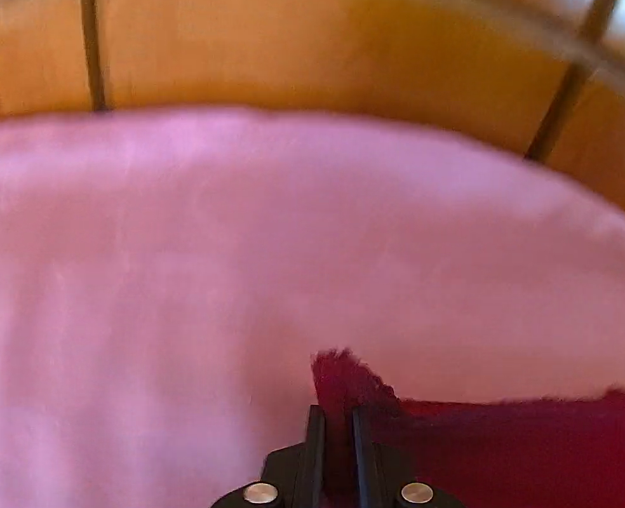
> Along the viewing direction, how far away is point column 525, row 198?
(1) 0.13 metres (2) 0.25 metres
(2) 0.25 metres
> How far are point column 582, row 56 and point column 540, row 54 from each other?
(1) 0.04 metres (2) 0.08 metres (3) 0.05 metres
(1) 0.04 metres
> Along the viewing direction, how far away is point column 605, row 69?
(1) 0.39 metres (2) 1.22 metres (3) 0.22 metres (4) 0.69 metres
(3) 0.22 metres
> I want to know how far point column 518, row 271 is from the camera.
(1) 0.38 metres (2) 0.20 metres
(2) 0.20 metres
> Identify whichever of point column 540, row 54 and point column 545, row 439 lies farther from the camera.
(1) point column 545, row 439 (2) point column 540, row 54
(2) point column 540, row 54
